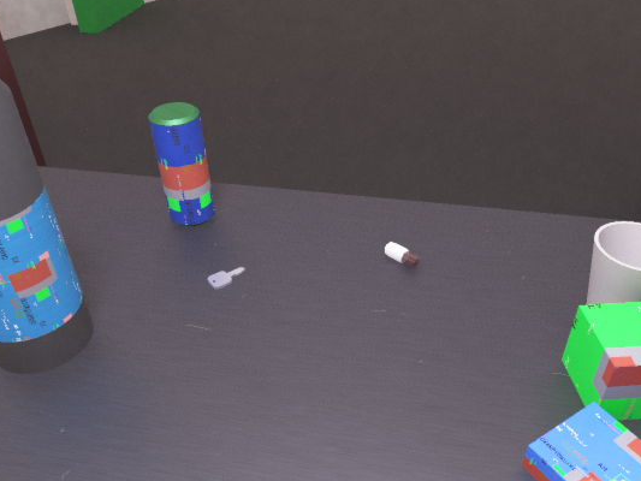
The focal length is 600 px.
> Find the distance between the spot at pixel <81, 236> and the camera.
1. 1.08 m
2. 0.70 m
2. 0.70 m
> Estimate the distance between the camera and the box located at <609, 477>.
1. 0.19 m
2. 0.40 m
2. 0.40 m
> How far away from the viewer does the cup located at <635, 253> sit?
1. 0.57 m
2. 0.26 m
3. 2.67 m
4. 1.23 m
1. 0.57 m
